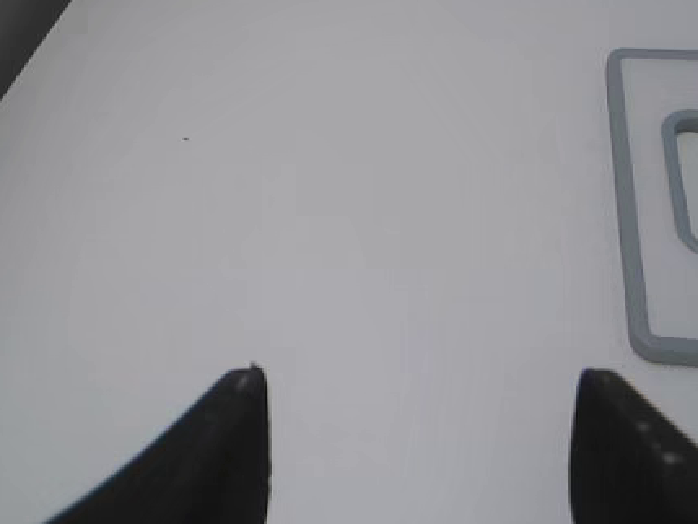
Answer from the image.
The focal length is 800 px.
> What's the distance from my viewpoint to the spot at pixel (596, 140) (mm)?
The depth is 466 mm.
> If you measured from the camera, would the spot at pixel (147, 114) or the board at (636, 210) be closer?
The board at (636, 210) is closest.
> Find which of the spot at pixel (366, 433) and the spot at pixel (80, 150) lies farther from the camera.
The spot at pixel (80, 150), by depth.
> Could you estimate how far the spot at pixel (597, 44) is from the camera (mm)?
The camera is 519 mm from the spot at pixel (597, 44).
> Quick one: depth of the spot at pixel (636, 189) (mm)?
Approximately 435 mm.
> Is it more than 200 mm from the camera to the spot at pixel (67, 199)? Return a boolean.
true
> Give me the direct distance from the spot at pixel (597, 44) to the board at (636, 210). Report lengths in mm.
Estimated: 150 mm.
> I need the actual distance from the spot at pixel (636, 189) to the spot at pixel (67, 199), not the on-screen one. Report lengths in mm.
Somewhere around 325 mm.
